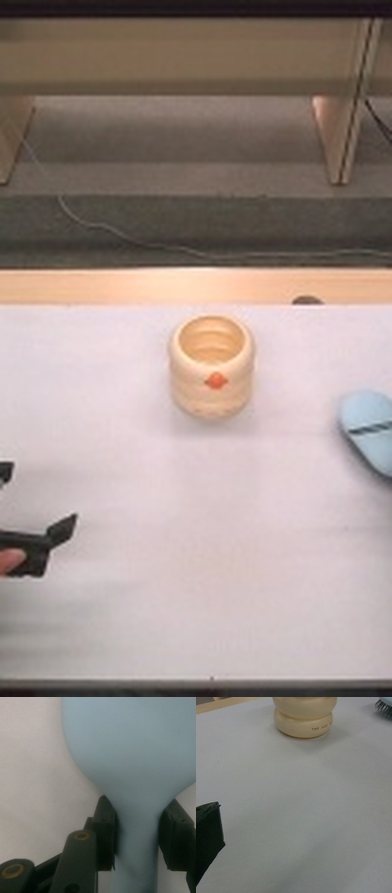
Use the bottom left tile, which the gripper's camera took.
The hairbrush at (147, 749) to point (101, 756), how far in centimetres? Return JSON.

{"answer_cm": 1.9}

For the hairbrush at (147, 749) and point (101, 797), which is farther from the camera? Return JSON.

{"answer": "point (101, 797)"}

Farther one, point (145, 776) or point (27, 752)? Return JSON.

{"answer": "point (27, 752)"}

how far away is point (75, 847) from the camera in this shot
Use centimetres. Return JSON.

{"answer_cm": 6.2}

